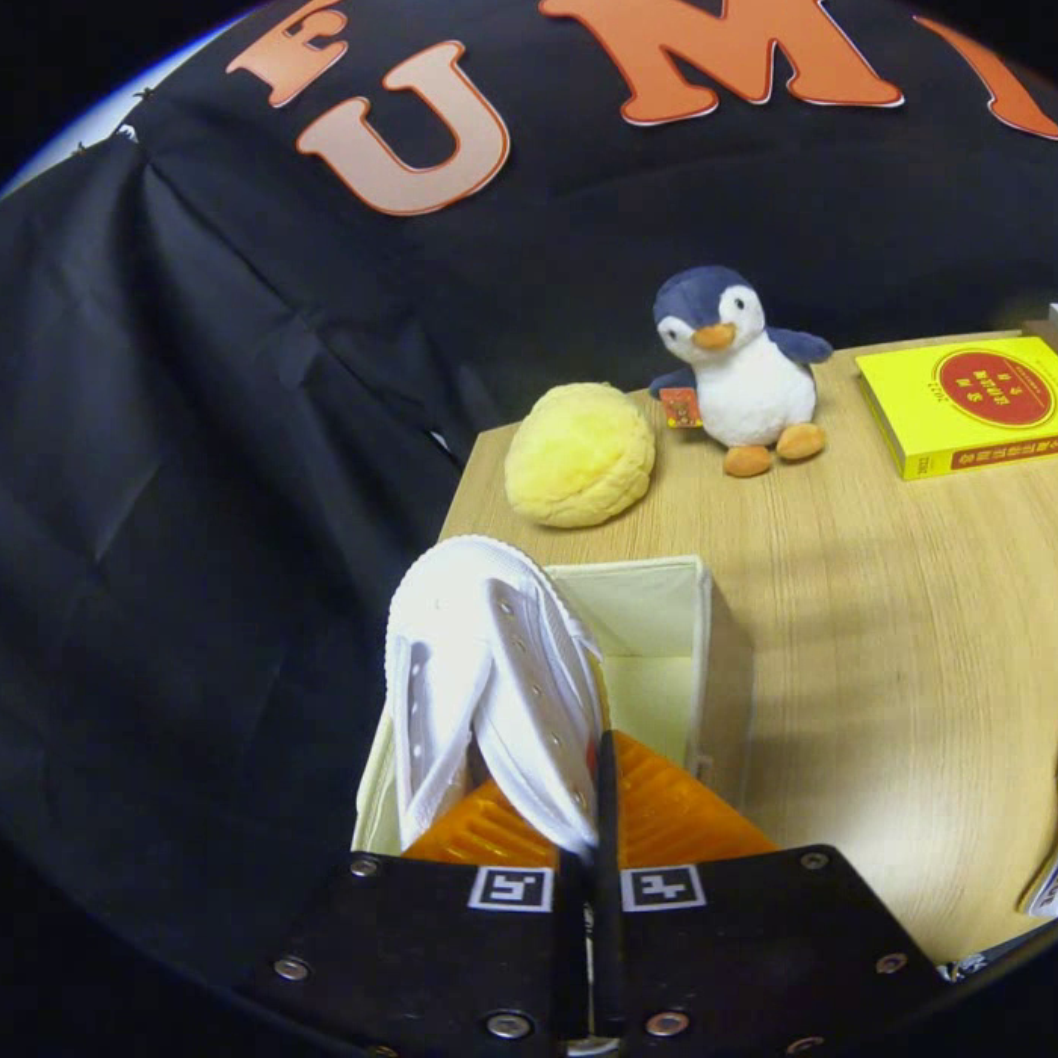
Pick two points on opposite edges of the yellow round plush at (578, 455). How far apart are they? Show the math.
Real span ~ 14.9 cm
Endpoints: (505, 455), (655, 455)
Span in the image = 655 - 505 = 150 px
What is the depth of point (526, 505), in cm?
49.6
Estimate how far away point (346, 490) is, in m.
0.892
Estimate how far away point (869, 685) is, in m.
0.305
